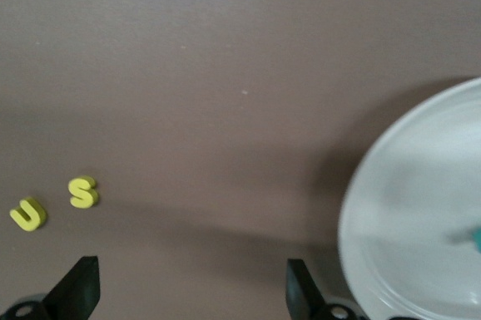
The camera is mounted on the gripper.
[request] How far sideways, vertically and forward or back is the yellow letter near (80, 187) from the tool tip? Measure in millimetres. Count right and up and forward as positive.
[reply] -96, 19, 92
